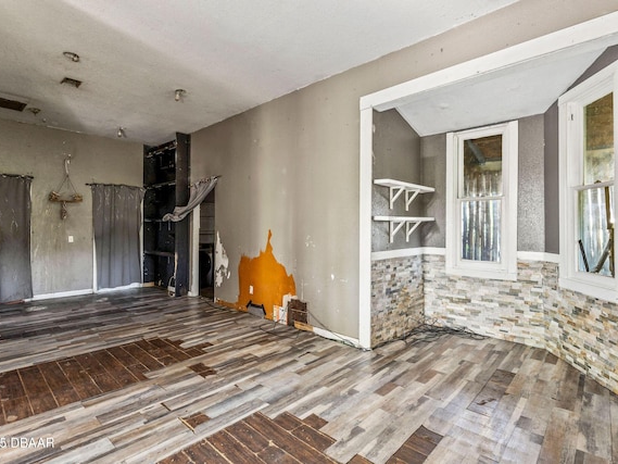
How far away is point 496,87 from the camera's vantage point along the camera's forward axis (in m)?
3.11

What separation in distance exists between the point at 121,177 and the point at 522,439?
724cm

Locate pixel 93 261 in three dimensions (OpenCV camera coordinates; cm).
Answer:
(-409, 56, 621)

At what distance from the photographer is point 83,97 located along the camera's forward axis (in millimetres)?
4351

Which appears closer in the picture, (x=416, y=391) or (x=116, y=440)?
(x=116, y=440)

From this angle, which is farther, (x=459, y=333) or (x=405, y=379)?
(x=459, y=333)

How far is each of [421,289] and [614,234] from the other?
2.05 m

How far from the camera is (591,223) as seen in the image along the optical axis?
2827mm

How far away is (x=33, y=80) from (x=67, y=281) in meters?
3.57

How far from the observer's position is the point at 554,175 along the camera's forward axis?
10.5ft

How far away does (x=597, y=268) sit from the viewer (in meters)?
2.73

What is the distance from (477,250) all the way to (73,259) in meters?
6.73

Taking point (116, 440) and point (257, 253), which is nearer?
point (116, 440)

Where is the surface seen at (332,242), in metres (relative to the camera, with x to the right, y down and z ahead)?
(0.27, 0.12, 3.62)

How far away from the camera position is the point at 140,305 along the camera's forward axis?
515cm

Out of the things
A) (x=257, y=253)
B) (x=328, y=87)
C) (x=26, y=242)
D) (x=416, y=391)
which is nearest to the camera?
(x=416, y=391)

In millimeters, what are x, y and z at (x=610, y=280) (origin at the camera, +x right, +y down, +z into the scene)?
(2357, 381, 2484)

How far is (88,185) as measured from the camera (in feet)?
20.1

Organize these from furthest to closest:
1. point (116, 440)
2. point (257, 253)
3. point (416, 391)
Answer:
point (257, 253) > point (416, 391) > point (116, 440)

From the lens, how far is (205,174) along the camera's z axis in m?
5.58

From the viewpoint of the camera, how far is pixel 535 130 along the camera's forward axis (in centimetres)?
343

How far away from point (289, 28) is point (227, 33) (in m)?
0.56

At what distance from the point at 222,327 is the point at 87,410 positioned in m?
1.85
